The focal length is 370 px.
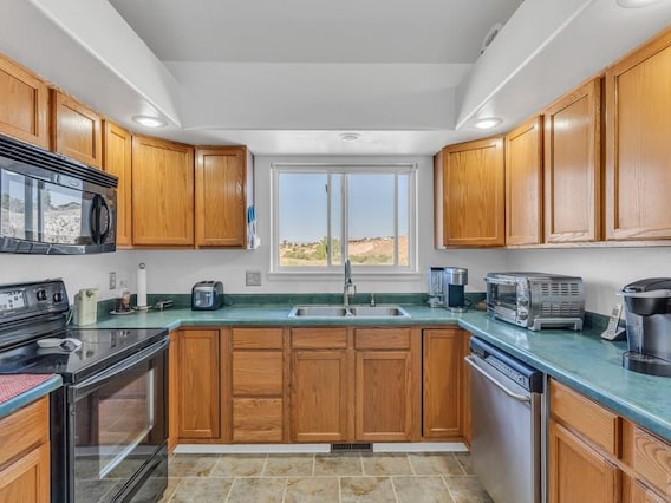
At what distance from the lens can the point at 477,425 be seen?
2012 millimetres

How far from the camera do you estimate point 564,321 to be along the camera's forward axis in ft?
6.48

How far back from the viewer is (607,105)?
153 centimetres

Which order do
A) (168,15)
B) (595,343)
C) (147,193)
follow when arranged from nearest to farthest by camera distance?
(595,343)
(168,15)
(147,193)

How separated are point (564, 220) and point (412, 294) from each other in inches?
53.9

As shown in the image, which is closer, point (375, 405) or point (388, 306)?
point (375, 405)

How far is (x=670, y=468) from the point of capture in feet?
3.08

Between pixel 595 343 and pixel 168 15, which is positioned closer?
pixel 595 343

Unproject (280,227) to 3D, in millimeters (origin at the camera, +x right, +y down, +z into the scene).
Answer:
(-461, -203, 3086)

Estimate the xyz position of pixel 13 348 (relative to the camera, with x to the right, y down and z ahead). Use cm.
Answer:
(-144, 44, 164)

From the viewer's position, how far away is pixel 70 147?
6.07ft

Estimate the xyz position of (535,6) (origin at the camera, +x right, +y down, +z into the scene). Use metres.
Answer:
(0.81, -0.99, 1.48)

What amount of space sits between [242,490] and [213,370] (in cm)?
71

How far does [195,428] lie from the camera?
240cm

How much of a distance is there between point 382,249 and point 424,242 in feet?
1.15

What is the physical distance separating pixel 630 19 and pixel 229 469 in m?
2.87

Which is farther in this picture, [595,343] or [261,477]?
[261,477]

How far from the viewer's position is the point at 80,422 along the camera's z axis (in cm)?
138

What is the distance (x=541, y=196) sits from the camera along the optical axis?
2.05m

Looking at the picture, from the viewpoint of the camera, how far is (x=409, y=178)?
121 inches

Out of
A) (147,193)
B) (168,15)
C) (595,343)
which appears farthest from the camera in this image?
(147,193)

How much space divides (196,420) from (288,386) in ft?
2.10

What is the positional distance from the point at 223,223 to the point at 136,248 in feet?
1.98
